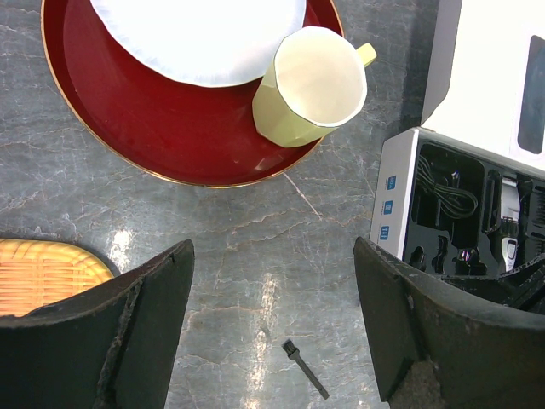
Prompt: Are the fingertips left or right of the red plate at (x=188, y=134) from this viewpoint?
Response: right

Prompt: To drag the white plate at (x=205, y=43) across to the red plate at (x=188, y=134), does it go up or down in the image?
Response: down

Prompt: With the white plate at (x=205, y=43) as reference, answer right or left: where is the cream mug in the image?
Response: right

